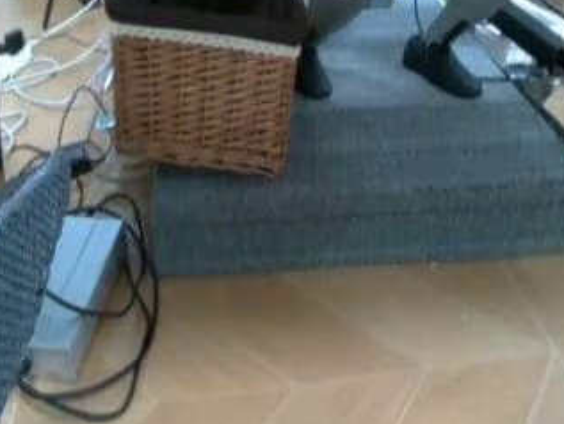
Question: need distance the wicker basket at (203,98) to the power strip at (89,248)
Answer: around 0.277 metres

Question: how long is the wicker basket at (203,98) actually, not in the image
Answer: around 0.291 metres

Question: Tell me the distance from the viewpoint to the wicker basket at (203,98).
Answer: around 0.957 metres

